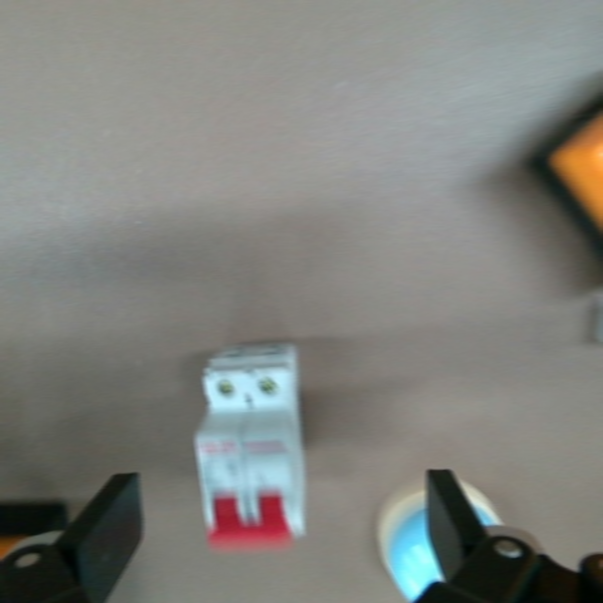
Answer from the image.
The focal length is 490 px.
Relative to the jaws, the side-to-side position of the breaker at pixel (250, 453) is 1.4 cm left.
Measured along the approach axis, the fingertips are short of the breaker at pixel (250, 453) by 2.2 cm.
